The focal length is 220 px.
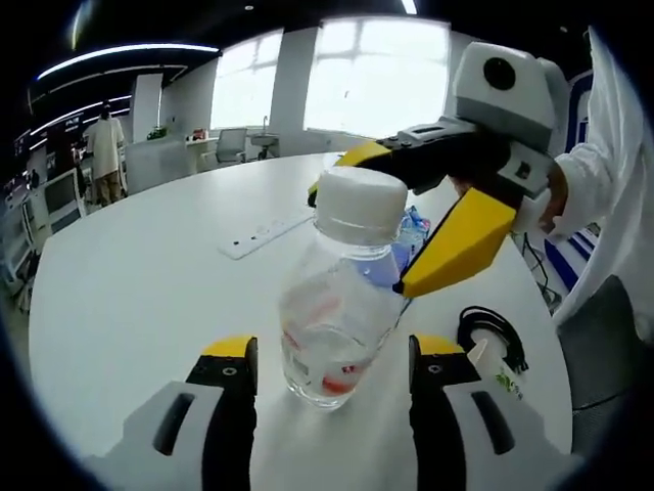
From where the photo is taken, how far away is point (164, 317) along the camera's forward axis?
182 mm

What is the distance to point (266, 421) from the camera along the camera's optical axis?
0.121m

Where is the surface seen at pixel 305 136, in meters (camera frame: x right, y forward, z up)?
(-0.389, 2.647, 1.448)

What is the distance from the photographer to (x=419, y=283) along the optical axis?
0.073 metres

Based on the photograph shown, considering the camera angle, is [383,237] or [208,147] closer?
[383,237]

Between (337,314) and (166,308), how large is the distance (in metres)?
0.242

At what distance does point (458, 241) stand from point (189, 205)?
1.861 feet

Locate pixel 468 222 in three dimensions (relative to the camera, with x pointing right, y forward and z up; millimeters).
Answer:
(55, 75, 9)

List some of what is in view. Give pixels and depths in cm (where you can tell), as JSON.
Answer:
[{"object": "coiled black cable", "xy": [491, 329]}, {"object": "clear plastic bottle", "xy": [336, 317]}, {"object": "white table", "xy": [143, 297]}, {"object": "white power strip", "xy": [267, 233], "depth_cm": 37.9}, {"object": "blue wrapper", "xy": [412, 227], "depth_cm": 41.0}]

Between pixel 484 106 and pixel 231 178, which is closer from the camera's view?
pixel 484 106

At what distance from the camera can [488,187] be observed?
0.081 metres

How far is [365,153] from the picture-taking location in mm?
110

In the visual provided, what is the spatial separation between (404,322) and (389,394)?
98mm

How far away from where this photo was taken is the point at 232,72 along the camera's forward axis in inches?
105.54

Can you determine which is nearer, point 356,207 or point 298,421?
point 356,207

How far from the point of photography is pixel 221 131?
2.426m

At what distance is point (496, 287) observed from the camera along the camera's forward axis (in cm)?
31.5

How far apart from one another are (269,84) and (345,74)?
1299mm
